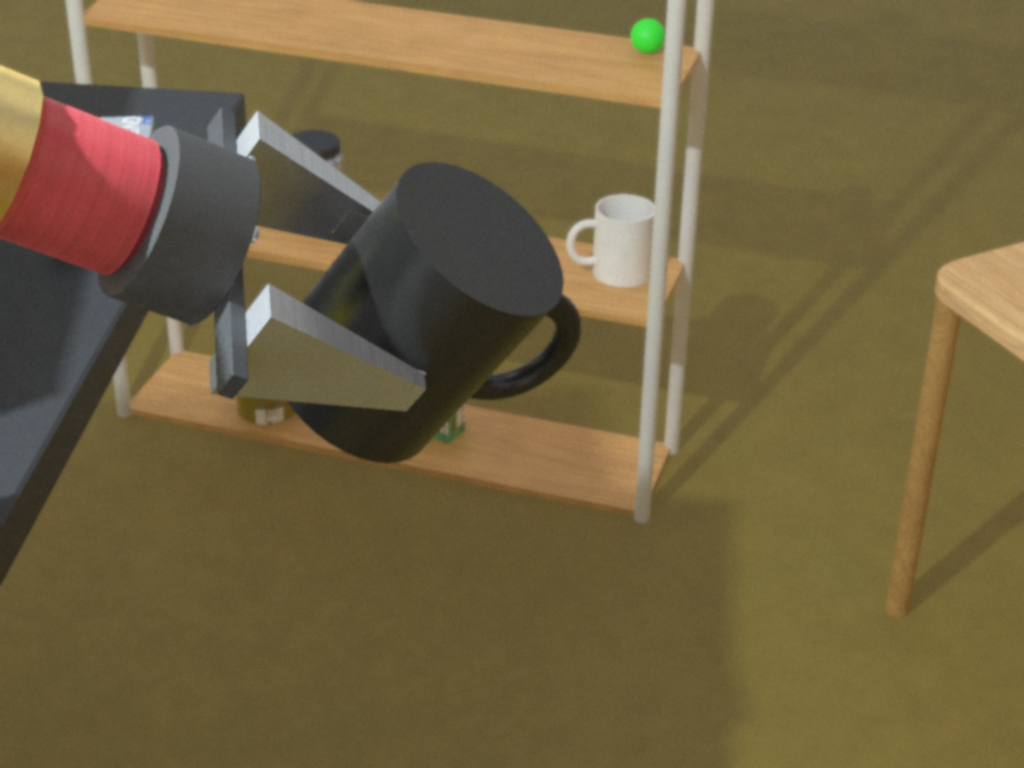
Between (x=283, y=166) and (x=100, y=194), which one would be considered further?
(x=283, y=166)

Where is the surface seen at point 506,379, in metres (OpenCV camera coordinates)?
(-0.002, -0.002, 0.668)

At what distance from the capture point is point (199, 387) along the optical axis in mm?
2514

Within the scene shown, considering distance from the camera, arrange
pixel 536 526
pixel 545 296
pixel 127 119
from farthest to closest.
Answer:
pixel 536 526 > pixel 127 119 > pixel 545 296

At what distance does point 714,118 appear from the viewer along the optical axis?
10.871 feet

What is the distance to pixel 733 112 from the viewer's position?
3.337 meters

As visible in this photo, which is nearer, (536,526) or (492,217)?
(492,217)

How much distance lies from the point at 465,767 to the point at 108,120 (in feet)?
3.256

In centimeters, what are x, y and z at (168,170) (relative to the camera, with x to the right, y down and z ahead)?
(-10.6, -6.6, 55.8)

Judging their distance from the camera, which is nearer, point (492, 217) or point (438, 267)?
point (438, 267)

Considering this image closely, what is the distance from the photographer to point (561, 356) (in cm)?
65.9

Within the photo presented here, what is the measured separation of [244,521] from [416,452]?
1670 millimetres

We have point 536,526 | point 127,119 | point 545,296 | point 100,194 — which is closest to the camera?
point 100,194

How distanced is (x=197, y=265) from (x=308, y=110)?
281.2 centimetres

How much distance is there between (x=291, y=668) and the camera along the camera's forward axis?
2.047m

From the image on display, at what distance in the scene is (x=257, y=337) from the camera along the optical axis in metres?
0.553

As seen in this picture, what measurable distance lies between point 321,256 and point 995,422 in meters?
0.961

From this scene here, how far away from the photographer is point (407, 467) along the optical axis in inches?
93.27

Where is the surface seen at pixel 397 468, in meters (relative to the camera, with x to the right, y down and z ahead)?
(-0.151, 0.111, 2.375)

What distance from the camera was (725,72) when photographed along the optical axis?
3.492 metres

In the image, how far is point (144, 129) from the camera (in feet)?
3.706

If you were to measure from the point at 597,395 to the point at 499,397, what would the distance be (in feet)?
6.122

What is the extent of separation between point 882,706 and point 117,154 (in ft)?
5.297
